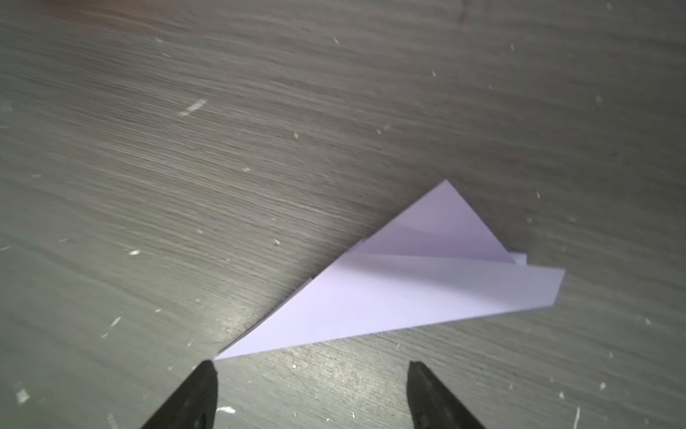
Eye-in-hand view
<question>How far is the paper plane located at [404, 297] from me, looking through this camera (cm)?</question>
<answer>17.4 cm.</answer>
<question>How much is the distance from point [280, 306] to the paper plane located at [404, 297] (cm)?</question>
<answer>8.5 cm.</answer>
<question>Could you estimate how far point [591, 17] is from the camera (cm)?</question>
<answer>17.2 cm.</answer>
